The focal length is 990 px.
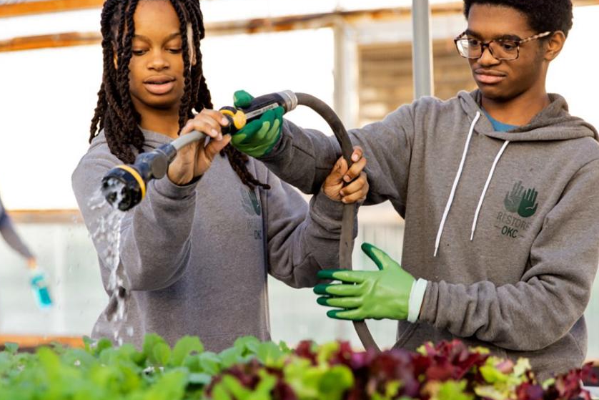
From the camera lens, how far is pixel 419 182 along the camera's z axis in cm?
191

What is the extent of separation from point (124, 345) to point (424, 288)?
0.55 meters

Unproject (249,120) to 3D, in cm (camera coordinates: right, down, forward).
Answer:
(-8, -13, 167)

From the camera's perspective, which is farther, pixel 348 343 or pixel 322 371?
pixel 348 343

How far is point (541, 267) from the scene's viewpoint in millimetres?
1723

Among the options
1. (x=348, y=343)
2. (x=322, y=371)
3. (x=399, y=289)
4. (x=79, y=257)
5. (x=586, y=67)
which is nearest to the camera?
(x=322, y=371)

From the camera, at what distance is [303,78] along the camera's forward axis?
237 inches

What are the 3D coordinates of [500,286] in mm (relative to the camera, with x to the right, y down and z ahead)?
(355, 152, 1752)

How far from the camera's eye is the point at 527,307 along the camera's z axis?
66.4 inches

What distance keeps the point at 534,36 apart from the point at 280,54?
4.29m

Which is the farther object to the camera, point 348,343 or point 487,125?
point 487,125

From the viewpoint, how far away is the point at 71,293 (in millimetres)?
6712

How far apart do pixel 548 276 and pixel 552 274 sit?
0.02 meters

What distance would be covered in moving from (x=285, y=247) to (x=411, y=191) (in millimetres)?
268

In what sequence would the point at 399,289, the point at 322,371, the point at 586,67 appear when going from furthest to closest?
the point at 586,67
the point at 399,289
the point at 322,371

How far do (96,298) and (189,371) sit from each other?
218 inches

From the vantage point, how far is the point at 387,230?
19.3ft

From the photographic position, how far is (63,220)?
260 inches

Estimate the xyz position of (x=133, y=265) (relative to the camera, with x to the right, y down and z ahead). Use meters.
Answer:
(-0.28, 0.11, 1.65)

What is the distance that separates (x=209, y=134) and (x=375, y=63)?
448cm

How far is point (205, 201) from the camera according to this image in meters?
1.85

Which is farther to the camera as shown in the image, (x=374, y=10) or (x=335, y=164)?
(x=374, y=10)

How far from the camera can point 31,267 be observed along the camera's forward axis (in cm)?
535
